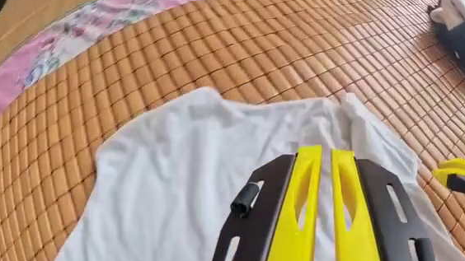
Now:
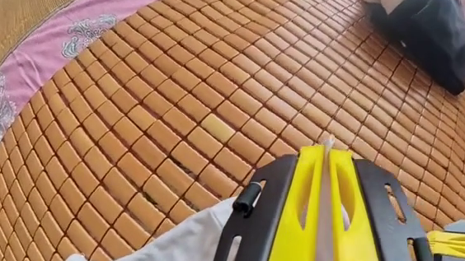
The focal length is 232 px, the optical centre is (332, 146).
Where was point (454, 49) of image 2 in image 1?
out of view
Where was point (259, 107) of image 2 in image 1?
[354, 60]
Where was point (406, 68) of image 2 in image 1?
[456, 75]
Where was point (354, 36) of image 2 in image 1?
[422, 42]
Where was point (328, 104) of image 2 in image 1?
[398, 74]
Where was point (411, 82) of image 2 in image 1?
[459, 83]
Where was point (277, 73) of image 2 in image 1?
[367, 47]
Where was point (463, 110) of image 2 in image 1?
out of view
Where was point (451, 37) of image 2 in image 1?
out of view
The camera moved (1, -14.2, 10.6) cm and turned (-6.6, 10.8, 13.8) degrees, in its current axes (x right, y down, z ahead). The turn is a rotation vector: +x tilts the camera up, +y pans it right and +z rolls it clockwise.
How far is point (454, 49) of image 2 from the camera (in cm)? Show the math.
Same point in image 1: out of view, so can't triangulate
Depth by eye ~ 37.9 cm
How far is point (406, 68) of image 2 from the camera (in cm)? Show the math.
Same point in image 1: (456, 75)
Lens distortion: too large to triangulate
Depth by eye ~ 40.3 cm
